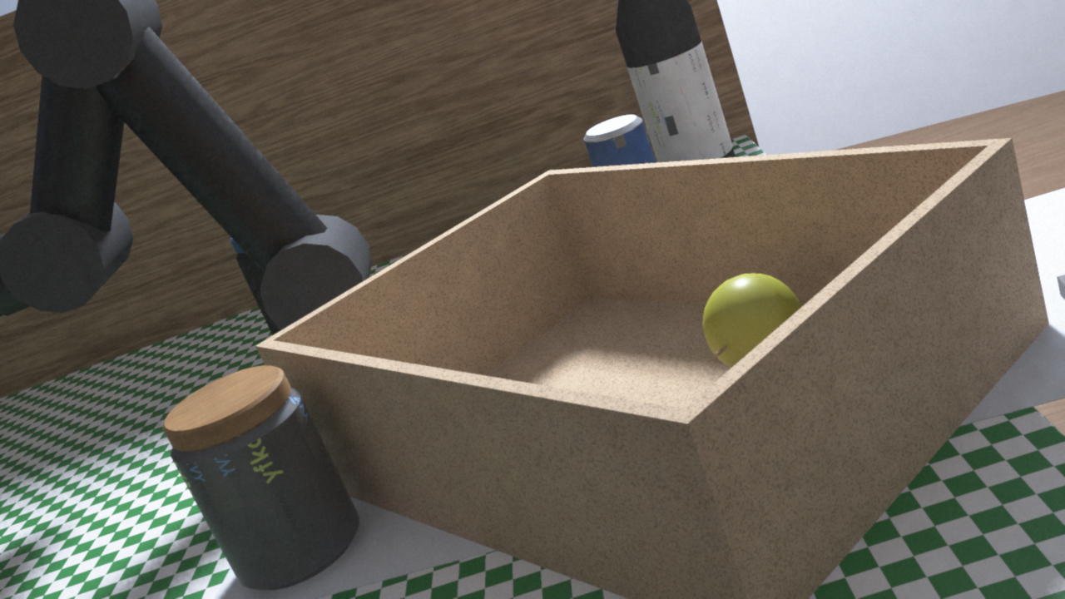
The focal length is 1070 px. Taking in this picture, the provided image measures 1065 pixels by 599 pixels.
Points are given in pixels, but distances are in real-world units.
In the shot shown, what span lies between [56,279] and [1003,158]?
71.6cm

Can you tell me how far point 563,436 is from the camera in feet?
1.684

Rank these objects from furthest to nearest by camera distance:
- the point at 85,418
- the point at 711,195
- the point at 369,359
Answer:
the point at 85,418 > the point at 711,195 > the point at 369,359

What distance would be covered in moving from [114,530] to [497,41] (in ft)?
2.168

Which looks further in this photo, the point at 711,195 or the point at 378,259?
the point at 378,259

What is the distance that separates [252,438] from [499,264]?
0.292 m

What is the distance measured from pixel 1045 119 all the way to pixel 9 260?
8.357 feet

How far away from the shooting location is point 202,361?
1182 mm

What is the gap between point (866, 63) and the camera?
294.3 cm

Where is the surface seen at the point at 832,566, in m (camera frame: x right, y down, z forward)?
(0.143, 0.127, 0.511)

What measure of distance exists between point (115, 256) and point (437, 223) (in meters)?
0.441

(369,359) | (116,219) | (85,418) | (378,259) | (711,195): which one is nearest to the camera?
(369,359)

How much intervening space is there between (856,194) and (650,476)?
29.8 cm

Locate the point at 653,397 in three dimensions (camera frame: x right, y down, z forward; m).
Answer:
(0.082, 0.066, 0.728)

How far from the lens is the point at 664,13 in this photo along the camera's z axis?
3.296 ft

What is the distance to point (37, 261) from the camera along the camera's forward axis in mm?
875

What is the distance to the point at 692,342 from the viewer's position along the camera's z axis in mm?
785

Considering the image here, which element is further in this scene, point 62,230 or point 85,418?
point 85,418

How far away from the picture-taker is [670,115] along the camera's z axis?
3.405 ft

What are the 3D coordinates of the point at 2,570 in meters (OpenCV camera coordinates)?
(-0.422, 0.216, 0.854)

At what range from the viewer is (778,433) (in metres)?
0.479

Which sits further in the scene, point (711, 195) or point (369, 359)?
point (711, 195)

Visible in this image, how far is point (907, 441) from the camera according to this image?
1.798 feet
